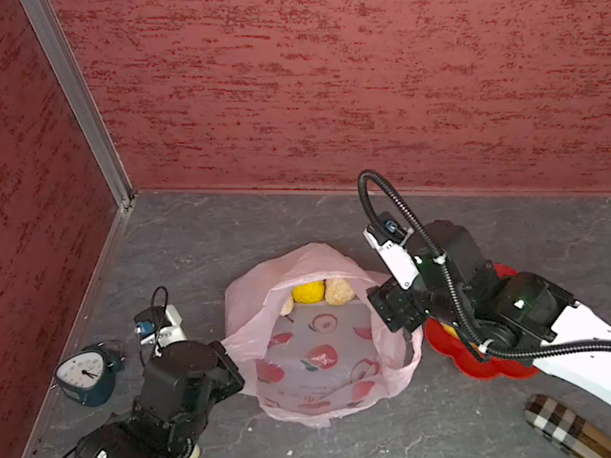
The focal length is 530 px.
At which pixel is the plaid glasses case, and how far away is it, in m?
(592, 445), 0.842 m
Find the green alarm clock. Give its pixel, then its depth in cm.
(87, 374), 89.9 cm
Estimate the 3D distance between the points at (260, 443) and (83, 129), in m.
0.73
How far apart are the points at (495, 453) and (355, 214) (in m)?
0.58
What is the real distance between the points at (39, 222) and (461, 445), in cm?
82.9
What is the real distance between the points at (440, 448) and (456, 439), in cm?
3.2
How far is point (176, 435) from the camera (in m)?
0.54
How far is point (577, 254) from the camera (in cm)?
113.9
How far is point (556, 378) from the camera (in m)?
0.52
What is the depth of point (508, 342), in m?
0.51
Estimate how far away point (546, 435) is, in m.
0.87
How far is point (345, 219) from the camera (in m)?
1.20
